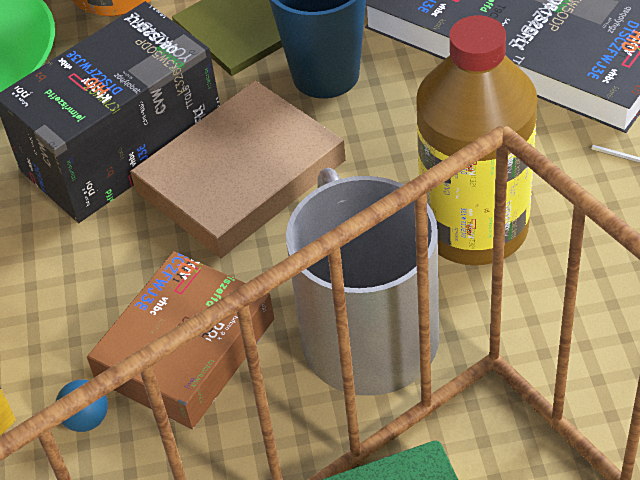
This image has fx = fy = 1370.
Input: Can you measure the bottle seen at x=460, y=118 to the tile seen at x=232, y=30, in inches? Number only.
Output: 11.0
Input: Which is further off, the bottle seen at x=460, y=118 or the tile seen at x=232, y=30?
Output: tile
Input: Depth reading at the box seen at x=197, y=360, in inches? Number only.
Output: 30.4
